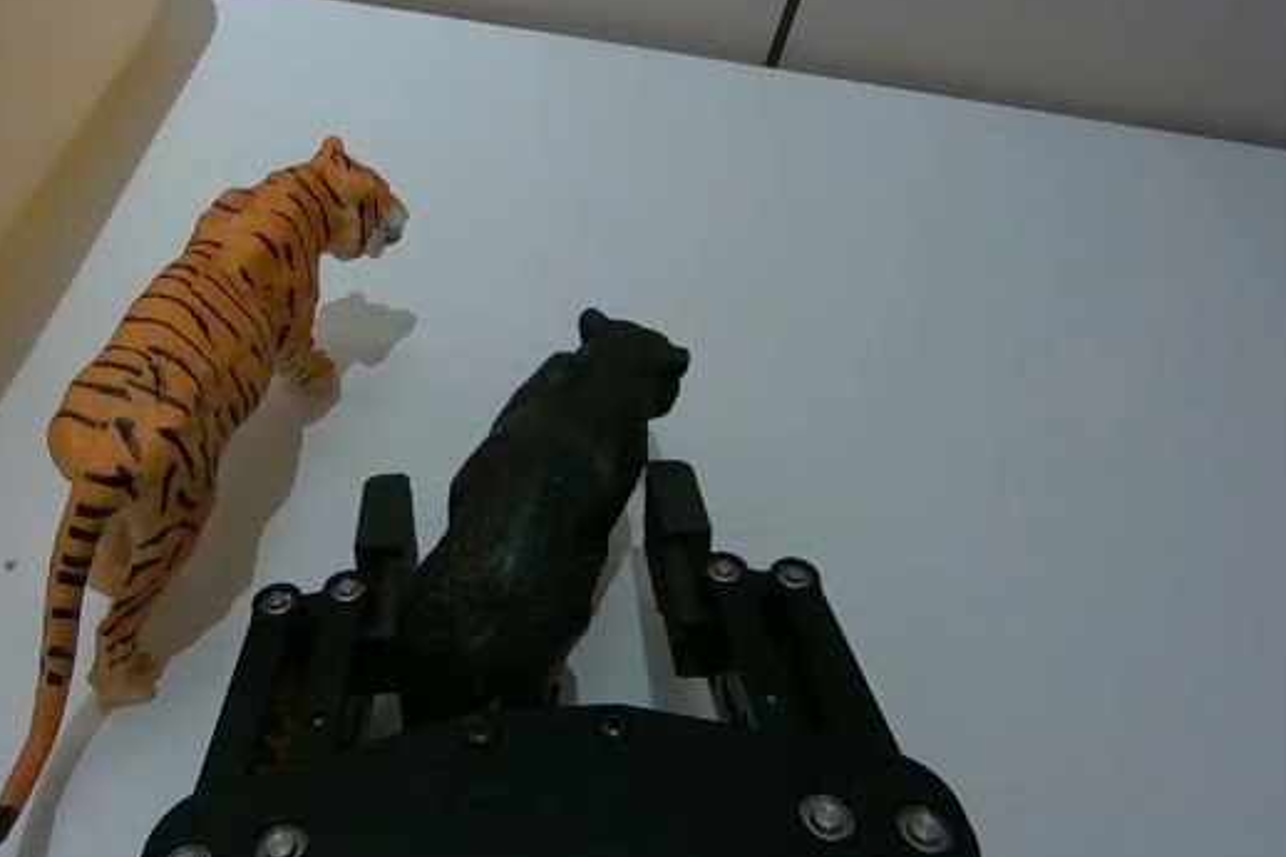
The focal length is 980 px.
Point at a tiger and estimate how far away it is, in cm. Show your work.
Pixel: (147, 416)
Endpoints: (49, 428), (205, 519)
Span in pixels = √((205 - 49)² + (519 - 428)²) = 181 px
Actual span ≈ 2.8 cm
Distance from the camera = focal length × actual span / span in pixels = 980 × 2.8 / 181 = 15.2 cm
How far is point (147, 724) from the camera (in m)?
0.162
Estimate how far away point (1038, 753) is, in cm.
18.3
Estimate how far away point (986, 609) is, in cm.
20.7
